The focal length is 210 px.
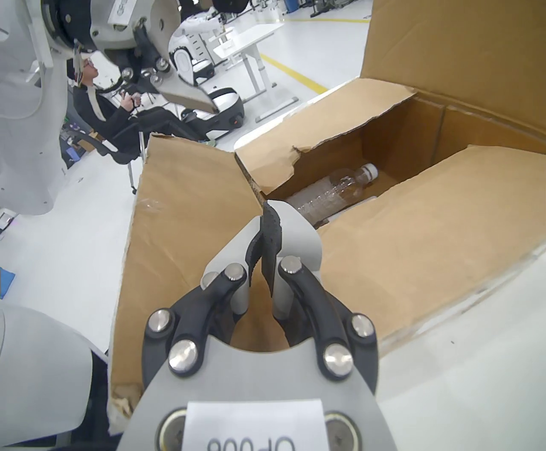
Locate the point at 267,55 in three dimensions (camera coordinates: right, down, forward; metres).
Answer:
(0.084, -2.847, 3.449)

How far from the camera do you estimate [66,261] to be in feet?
6.593

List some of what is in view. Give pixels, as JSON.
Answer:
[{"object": "clear plastic bottle", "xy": [328, 192]}]

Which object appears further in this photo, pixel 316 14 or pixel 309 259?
pixel 316 14

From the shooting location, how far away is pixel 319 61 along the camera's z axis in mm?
2429

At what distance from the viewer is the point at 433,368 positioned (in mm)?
201

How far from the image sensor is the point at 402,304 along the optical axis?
0.400 ft

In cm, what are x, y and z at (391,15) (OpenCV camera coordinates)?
(16.6, -26.0, 23.3)

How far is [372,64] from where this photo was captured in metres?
0.283

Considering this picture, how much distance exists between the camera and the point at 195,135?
6.830 ft

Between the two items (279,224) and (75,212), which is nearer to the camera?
(279,224)

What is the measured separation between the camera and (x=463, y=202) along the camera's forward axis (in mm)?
140

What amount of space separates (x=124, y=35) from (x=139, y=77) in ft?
0.101

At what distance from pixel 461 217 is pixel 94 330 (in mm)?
1903

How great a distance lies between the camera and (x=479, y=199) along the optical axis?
0.136m

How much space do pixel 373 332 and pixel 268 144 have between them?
0.267 meters

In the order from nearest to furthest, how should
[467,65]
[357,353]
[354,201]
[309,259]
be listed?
1. [357,353]
2. [309,259]
3. [467,65]
4. [354,201]

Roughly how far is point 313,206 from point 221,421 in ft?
1.120
